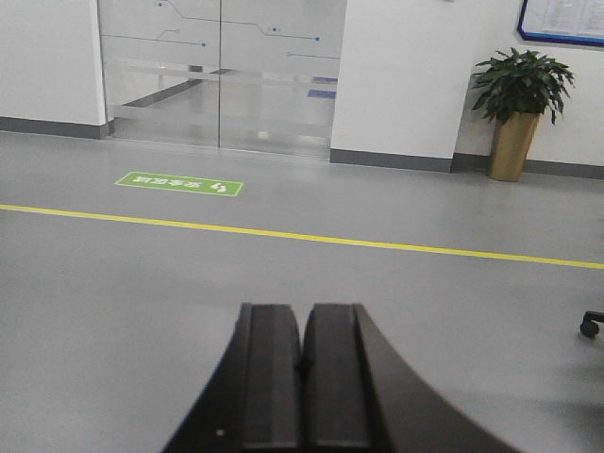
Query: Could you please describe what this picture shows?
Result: It shows an indoor space with a smooth grey floor, white walls and glass panels at the back, and dark gripper fingers at the bottom edge.
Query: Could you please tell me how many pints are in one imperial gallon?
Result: Eight pints.
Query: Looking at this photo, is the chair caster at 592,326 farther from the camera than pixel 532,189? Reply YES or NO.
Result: NO.
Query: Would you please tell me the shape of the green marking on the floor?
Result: The green floor marking is rectangular.
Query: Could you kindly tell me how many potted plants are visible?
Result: One potted plant.
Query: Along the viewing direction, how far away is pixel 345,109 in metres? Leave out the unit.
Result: 3.51
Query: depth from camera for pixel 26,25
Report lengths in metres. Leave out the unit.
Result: 3.45
